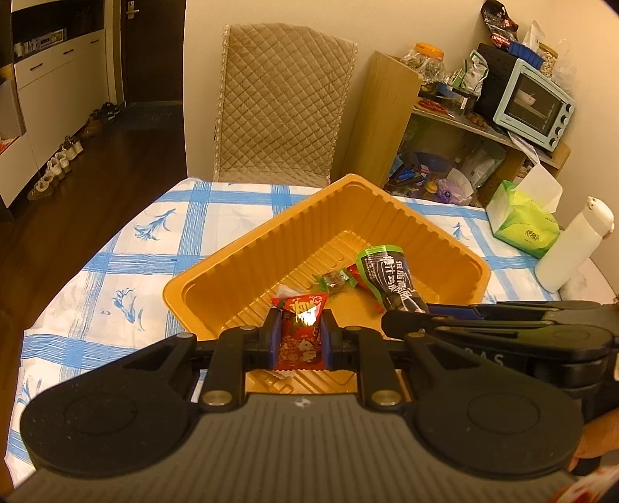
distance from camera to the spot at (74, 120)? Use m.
Approximately 1.604 m.

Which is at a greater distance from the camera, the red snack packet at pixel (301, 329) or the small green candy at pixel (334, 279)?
The small green candy, it's more distant.

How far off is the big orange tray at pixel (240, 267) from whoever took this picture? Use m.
About 0.253 m.

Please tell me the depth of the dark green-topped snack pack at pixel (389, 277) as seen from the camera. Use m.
It's about 0.204 m away.

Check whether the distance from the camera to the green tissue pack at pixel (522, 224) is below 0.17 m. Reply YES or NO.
NO

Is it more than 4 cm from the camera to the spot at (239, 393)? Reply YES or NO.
YES

